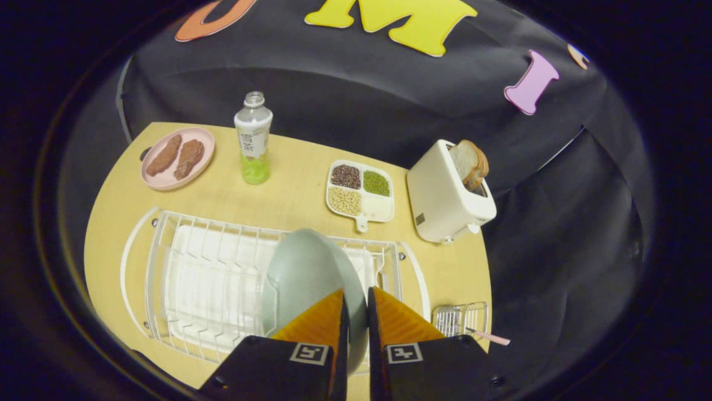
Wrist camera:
How far does the spot at pixel (258, 145) lie from the point of view of this shot?
A: 0.307 m
B: 0.618 m
C: 1.246 m
D: 0.152 m
Answer: A
How far does the white dish rack near (205, 282) lie from the point of view of this shot?
A: 0.239 m
B: 0.510 m
C: 1.089 m
Answer: A
How far does the counter near (292, 196) lie from the point of view of this shot?
A: 0.188 m
B: 0.413 m
Answer: B
How far does the spot at pixel (281, 115) lie from the point of view of this shot?
A: 0.287 m
B: 0.485 m
C: 0.170 m
D: 0.820 m
Answer: B
How far does the spot at pixel (425, 129) lie from the point of view of this shot?
A: 0.535 m
B: 0.166 m
C: 0.246 m
D: 0.362 m
Answer: A
How far does the spot at pixel (269, 158) lie from the point of view of this shot?
A: 0.231 m
B: 0.120 m
C: 0.447 m
Answer: C
The spot at pixel (422, 212) — depth?
A: 0.452 m
B: 0.287 m
C: 0.709 m
Answer: A
